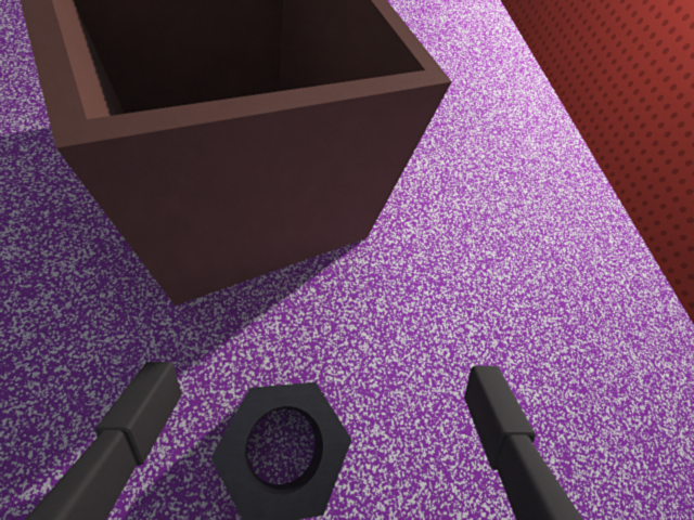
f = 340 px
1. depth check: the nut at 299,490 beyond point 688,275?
no
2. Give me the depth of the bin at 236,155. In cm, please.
8.1 cm
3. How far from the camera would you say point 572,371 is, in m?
0.165 m
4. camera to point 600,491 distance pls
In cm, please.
14.3 cm
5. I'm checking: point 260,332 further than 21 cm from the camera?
no
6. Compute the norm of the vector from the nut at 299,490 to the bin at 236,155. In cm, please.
9.9 cm
